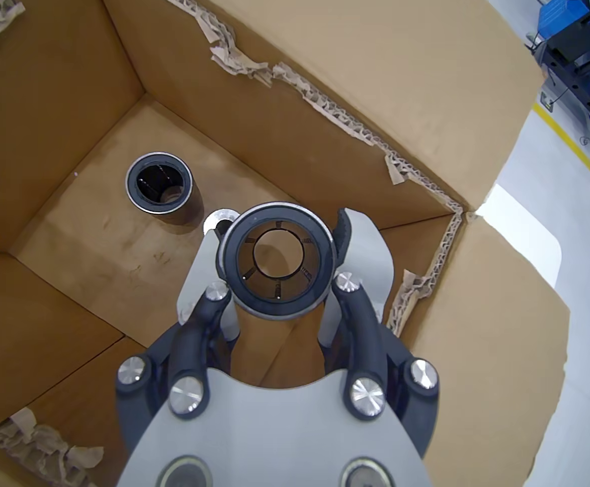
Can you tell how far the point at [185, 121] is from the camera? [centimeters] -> 25.4
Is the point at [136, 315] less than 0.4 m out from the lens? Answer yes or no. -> yes
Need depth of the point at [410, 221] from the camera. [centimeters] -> 18.9
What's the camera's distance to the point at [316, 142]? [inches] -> 6.5
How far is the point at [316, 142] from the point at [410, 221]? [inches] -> 3.8
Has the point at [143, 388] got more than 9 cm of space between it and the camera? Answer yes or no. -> no
